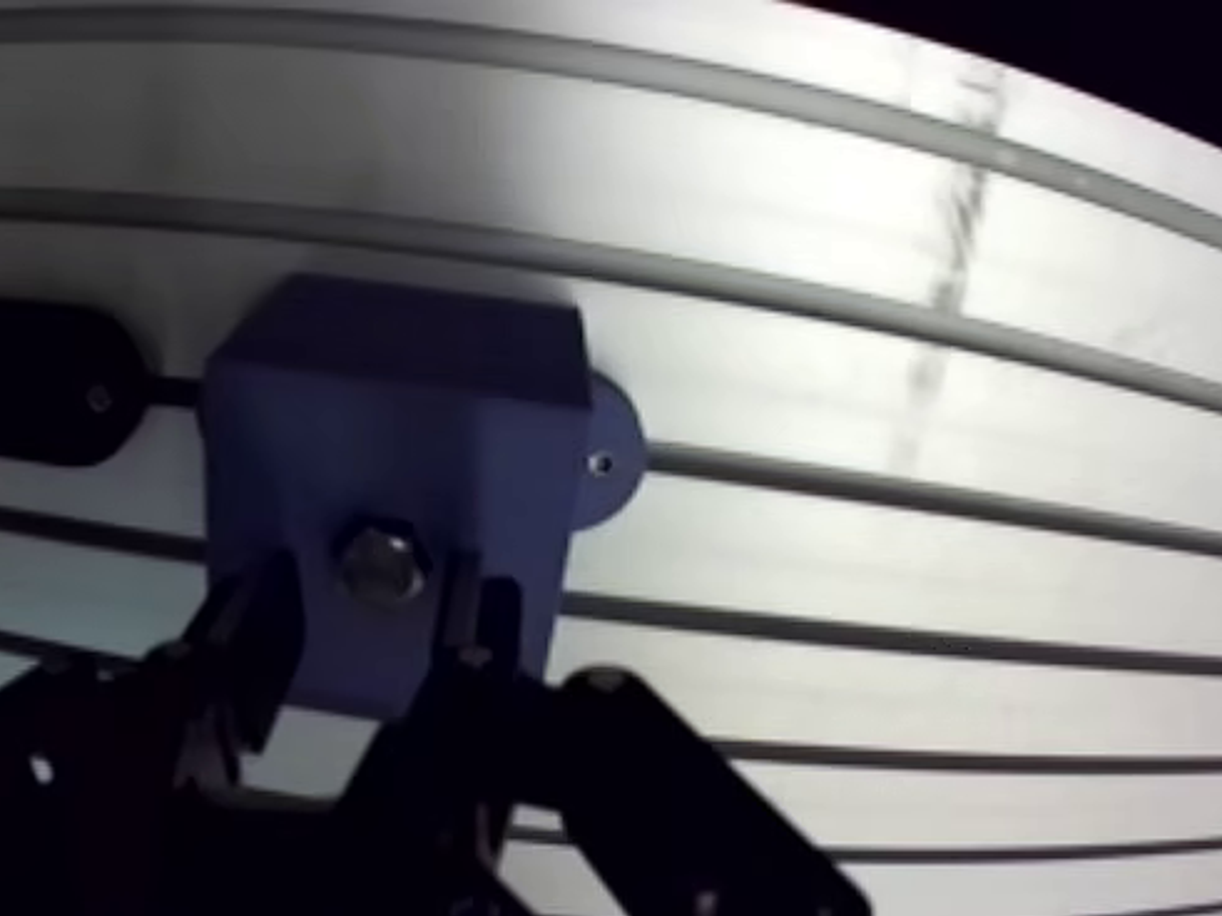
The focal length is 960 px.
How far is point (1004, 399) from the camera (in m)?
0.247
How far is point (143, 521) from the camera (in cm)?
26.7
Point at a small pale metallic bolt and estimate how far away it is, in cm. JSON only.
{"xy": [382, 556], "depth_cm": 18.1}
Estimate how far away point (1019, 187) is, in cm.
22.0
